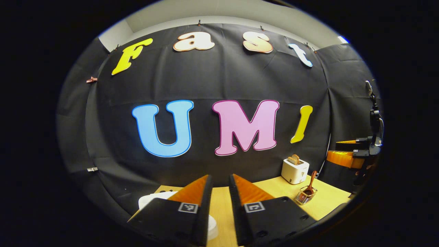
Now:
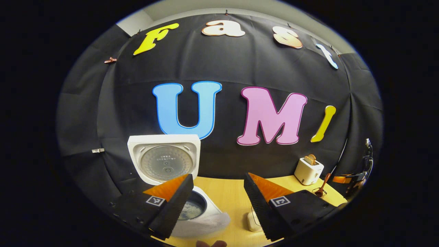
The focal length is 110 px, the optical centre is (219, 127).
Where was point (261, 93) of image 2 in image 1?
[231, 106]
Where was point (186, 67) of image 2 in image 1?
[159, 87]
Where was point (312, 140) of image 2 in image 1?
[291, 141]
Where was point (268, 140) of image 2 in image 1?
[245, 148]
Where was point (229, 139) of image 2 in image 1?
[207, 151]
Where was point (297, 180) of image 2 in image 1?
[285, 180]
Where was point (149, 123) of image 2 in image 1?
[133, 143]
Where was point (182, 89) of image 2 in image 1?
[158, 110]
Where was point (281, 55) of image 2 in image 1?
[250, 63]
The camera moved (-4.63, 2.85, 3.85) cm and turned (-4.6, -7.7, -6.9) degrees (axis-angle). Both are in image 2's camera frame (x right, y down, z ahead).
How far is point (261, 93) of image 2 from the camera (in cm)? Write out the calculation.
Same point in image 1: (231, 106)
Lens distortion: too large to triangulate
Estimated depth ≈ 44.0 cm
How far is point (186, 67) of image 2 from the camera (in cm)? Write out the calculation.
Same point in image 1: (159, 87)
Lens distortion: too large to triangulate
Estimated depth ≈ 43.6 cm
